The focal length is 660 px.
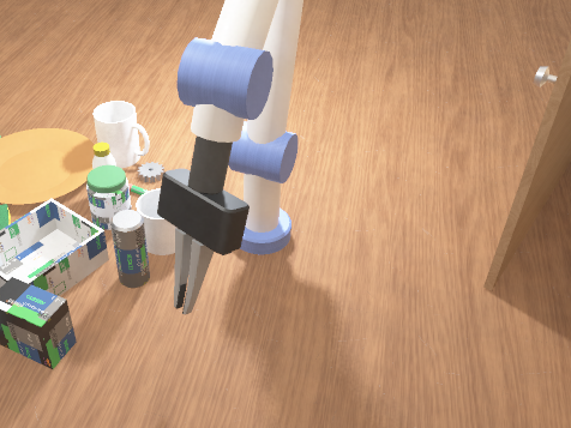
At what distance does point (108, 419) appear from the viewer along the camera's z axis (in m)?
0.90

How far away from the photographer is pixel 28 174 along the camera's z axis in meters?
1.31

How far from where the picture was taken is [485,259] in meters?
1.20

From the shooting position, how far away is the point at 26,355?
0.96 m

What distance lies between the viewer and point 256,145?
1.06 m

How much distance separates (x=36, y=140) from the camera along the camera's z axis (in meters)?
1.40

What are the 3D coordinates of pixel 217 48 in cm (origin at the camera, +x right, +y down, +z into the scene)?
(-7.9, -19.4, 77.5)

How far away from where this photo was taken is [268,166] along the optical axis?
3.469ft

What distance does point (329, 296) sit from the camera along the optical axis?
1.11 metres

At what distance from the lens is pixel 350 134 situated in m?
1.48

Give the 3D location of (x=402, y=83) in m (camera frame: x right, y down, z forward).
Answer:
(0.279, -0.317, 1.668)

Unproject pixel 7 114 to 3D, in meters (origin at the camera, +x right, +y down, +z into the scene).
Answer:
(-0.650, -0.235, 1.493)
